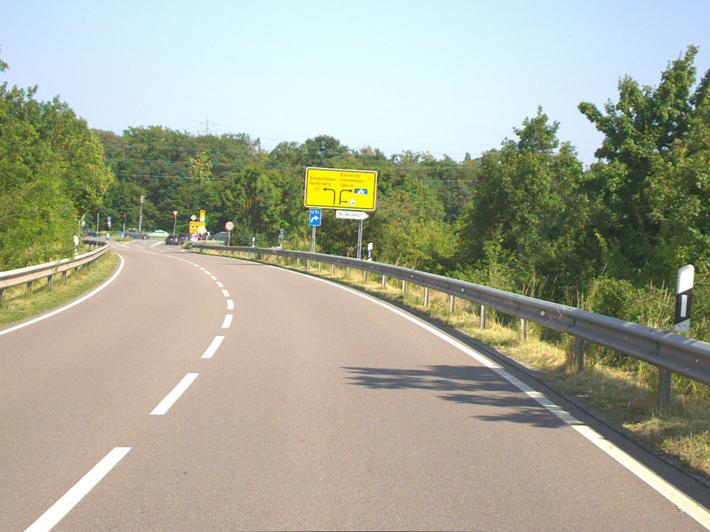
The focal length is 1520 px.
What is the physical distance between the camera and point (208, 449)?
10.7 m

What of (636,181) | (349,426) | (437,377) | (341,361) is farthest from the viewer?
(636,181)

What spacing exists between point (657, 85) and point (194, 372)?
663 inches

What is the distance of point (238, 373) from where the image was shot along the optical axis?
16436 millimetres

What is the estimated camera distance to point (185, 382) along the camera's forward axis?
50.1 ft

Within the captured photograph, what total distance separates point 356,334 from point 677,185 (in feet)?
26.5

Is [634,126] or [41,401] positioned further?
[634,126]

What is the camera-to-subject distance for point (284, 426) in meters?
12.0

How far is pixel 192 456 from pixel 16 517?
237 centimetres

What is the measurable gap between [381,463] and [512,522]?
2.17m

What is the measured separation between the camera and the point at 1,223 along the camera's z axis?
126ft

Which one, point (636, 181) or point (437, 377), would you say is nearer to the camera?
point (437, 377)

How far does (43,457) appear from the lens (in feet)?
33.7

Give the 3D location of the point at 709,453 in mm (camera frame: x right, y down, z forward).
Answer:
(2438, 1283, 10451)

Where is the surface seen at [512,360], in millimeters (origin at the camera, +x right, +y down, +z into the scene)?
(1876, 1120, 18152)

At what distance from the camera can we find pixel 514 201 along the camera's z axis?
48256 millimetres

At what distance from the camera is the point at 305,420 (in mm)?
12413

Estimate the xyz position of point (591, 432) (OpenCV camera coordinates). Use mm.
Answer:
(1828, 1278, 11765)

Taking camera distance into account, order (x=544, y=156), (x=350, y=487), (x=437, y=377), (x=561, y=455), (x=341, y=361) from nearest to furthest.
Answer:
(x=350, y=487), (x=561, y=455), (x=437, y=377), (x=341, y=361), (x=544, y=156)

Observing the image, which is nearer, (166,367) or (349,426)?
(349,426)

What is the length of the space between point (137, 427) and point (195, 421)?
0.65 meters

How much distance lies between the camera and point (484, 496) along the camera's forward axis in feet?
29.1

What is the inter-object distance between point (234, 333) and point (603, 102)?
12.0m
